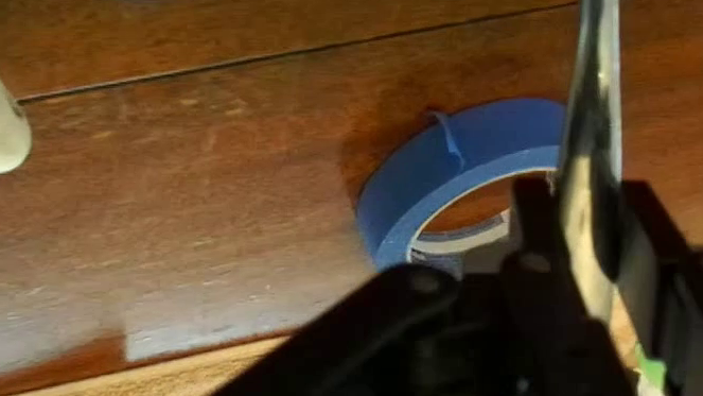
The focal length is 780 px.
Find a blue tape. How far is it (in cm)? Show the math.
Pixel: (490, 143)
Opposite edges: (373, 259), (554, 102)
Size in pixels = √((554 − 373)² + (259 − 102)²) = 240 px
Real size ≈ 9.6 cm
Depth = focal length × real size / size in pixels = 780 × 9.6 / 240 = 31.2 cm
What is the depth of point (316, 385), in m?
0.096
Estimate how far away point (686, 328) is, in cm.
12.1
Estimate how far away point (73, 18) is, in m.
0.206
